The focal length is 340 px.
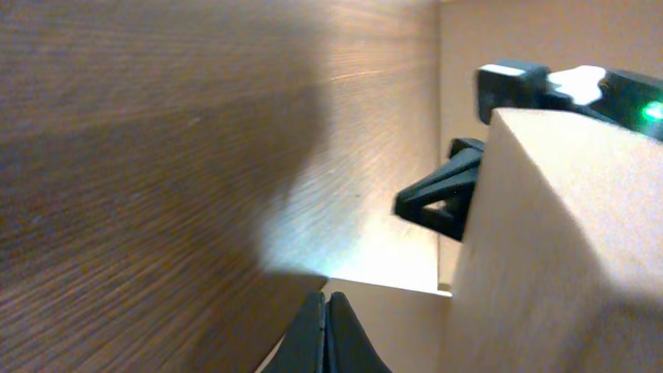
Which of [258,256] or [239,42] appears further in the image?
[258,256]

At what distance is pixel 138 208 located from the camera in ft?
0.424

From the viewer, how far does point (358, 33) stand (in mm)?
328

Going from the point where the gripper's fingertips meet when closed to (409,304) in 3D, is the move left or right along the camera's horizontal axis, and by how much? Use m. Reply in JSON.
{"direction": "right", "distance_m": 0.060}

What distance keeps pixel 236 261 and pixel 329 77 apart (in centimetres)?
16.8

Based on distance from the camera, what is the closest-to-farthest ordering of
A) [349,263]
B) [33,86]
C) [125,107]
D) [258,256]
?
[33,86], [125,107], [258,256], [349,263]

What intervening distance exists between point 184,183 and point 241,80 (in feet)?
0.215

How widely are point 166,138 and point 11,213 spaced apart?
5.7cm

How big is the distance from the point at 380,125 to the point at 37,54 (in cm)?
33.8

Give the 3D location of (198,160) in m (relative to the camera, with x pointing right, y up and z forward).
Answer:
(-0.062, 0.013, 0.155)

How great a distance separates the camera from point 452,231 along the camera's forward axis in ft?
0.780

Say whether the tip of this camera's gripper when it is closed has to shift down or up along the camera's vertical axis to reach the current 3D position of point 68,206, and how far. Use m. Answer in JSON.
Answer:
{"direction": "up", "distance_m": 0.028}

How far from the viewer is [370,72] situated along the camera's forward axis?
36.4cm

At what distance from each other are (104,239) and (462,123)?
0.908 metres

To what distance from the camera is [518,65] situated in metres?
0.221

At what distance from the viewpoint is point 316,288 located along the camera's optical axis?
10.60 inches

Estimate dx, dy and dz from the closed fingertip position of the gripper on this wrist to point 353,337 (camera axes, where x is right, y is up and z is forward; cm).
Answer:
(0.5, 0.4, -3.0)

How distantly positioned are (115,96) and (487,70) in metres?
0.221

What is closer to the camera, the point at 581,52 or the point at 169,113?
the point at 169,113

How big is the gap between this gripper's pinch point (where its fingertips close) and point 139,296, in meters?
0.083

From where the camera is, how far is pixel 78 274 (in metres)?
0.111

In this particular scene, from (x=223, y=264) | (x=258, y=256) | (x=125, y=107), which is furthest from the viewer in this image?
(x=258, y=256)

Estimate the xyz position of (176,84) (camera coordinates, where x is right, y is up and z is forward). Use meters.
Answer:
(-0.067, 0.044, 0.143)

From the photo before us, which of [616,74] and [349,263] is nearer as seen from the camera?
[616,74]

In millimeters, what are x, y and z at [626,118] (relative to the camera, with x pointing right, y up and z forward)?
(203, 48, 230)

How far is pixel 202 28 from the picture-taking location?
6.05 inches

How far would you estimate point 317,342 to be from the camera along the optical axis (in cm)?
6.5
